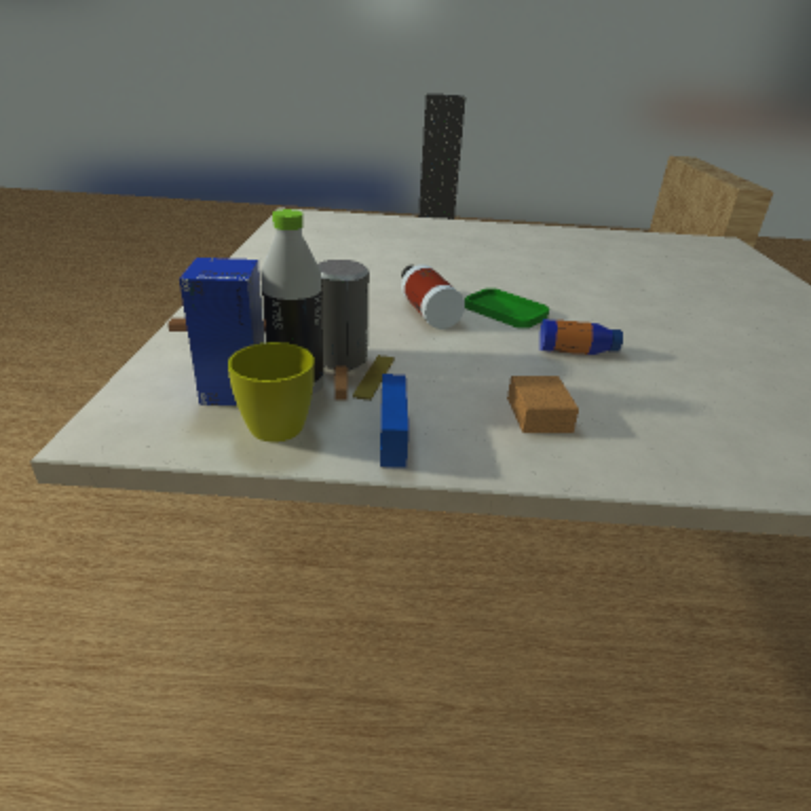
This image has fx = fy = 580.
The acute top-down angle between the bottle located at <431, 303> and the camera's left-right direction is 71°.
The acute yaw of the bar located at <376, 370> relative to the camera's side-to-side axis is 76°.
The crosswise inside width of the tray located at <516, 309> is 70 millimetres.
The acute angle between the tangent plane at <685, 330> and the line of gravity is 90°.
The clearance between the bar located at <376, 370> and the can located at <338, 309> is 9 millimetres.
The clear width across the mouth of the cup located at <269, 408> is 76 millimetres.
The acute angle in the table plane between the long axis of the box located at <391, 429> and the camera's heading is 3°.
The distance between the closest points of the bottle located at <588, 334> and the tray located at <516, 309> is 46 millimetres.
